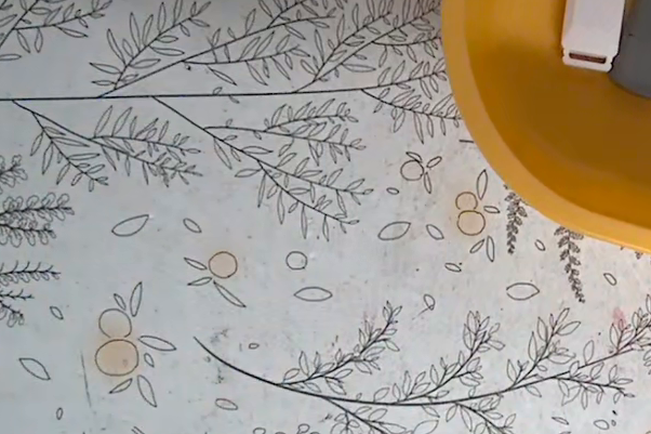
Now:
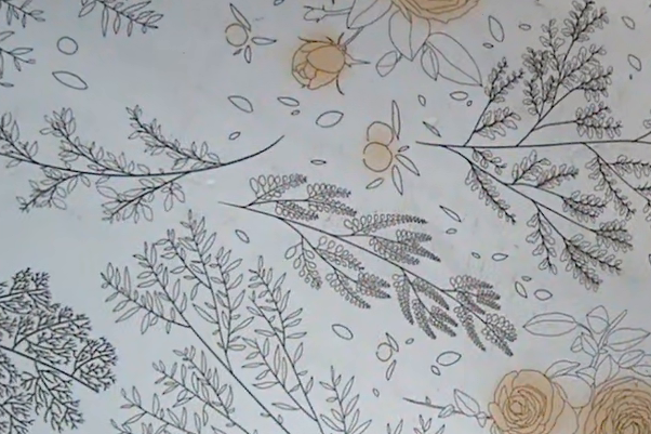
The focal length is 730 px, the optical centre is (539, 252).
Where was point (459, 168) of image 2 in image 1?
out of view
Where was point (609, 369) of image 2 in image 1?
out of view
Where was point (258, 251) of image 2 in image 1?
out of view
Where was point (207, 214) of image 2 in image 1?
out of view
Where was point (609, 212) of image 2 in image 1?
out of view
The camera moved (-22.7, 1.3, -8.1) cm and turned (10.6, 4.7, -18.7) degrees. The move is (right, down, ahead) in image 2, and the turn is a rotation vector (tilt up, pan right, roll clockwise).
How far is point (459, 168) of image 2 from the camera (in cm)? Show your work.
In image 1: out of view, so can't triangulate
Estimated depth ≈ 27.3 cm
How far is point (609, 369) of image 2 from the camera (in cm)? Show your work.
In image 1: out of view, so can't triangulate
Estimated depth ≈ 28.1 cm
